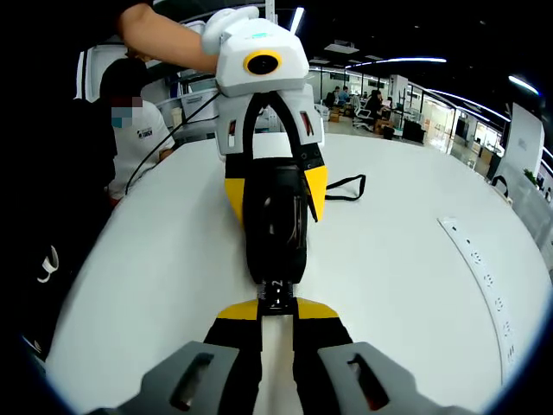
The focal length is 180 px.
- Give me the depth of the surface at (x=416, y=143). (Unit: inches)
- 128.8 inches.
- How far does the camera sit from the surface at (x=343, y=70) (inches)?
- 168.1 inches.
- depth from camera for the blade at pixel (x=277, y=293)
(Unit: inches)
- Close to 4.5 inches.
- Work out how far the surface at (x=223, y=261) is from the camera's viewpoint. (Unit: inches)
- Its depth is about 6.6 inches.
- At what distance from the camera does the surface at (x=327, y=247) appear (inches)?
- Maybe 7.1 inches.
